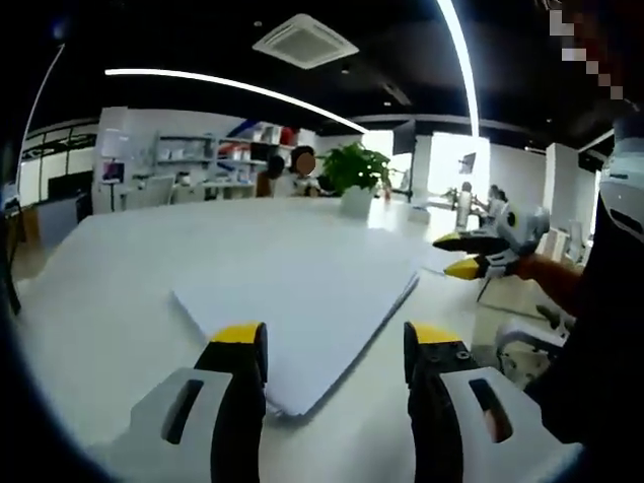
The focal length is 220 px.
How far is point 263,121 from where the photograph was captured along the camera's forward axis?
5007 mm

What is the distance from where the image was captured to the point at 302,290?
256 millimetres

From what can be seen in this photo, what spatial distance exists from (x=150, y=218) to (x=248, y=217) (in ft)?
1.253

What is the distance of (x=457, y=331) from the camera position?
197mm

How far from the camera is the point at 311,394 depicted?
0.115 m

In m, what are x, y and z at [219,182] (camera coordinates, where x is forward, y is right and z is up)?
(3.214, -1.728, 0.975)

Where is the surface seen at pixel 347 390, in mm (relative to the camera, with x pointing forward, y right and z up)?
(135, 18, -114)

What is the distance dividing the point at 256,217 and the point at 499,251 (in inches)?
26.71

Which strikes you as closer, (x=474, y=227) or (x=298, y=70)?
(x=474, y=227)

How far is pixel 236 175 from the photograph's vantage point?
16.301ft

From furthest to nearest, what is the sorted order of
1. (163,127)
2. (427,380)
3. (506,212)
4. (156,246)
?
(163,127), (156,246), (506,212), (427,380)

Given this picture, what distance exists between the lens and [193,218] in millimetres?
619

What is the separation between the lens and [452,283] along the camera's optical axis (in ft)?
1.044

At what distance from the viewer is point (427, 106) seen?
3559mm

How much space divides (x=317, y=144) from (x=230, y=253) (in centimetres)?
675.0

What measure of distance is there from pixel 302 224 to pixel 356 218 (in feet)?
0.889

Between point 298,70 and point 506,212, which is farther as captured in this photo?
point 298,70
